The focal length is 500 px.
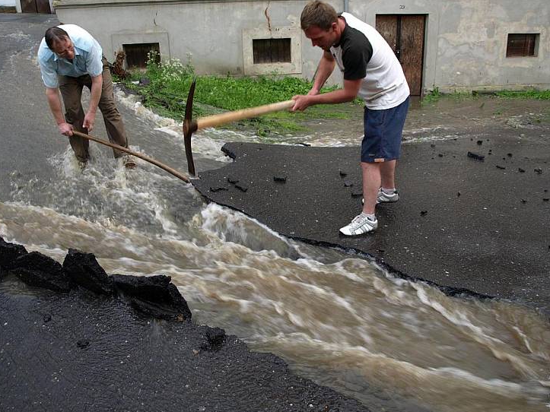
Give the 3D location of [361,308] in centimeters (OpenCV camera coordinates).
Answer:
(59, 69, 341)

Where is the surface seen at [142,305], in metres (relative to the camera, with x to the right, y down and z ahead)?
(-0.80, 0.60, 3.06)

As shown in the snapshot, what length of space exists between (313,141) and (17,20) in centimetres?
1091

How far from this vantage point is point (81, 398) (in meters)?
2.41

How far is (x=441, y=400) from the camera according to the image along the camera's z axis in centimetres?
254

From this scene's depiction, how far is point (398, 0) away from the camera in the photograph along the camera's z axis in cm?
1244

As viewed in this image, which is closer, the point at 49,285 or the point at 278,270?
the point at 49,285

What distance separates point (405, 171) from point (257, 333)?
11.6 feet

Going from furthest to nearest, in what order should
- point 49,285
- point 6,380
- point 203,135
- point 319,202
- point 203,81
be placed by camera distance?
point 203,81 → point 203,135 → point 319,202 → point 49,285 → point 6,380

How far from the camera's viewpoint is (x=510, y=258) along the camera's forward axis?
386 cm

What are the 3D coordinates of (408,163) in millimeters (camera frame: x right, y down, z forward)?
(1688, -542, 6310)

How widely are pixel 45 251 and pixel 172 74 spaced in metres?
7.65

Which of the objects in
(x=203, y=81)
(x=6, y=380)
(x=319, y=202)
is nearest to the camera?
(x=6, y=380)

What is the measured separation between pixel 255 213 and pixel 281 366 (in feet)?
7.27

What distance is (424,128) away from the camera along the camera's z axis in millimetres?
9043

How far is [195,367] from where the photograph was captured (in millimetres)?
2633

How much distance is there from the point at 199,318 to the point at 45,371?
0.94 metres

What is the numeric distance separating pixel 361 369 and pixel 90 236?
2.90 m

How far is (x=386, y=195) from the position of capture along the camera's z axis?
4.84m

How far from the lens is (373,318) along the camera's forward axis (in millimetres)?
3295

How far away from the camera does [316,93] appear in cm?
429

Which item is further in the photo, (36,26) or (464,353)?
(36,26)

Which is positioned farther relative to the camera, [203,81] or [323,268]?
[203,81]
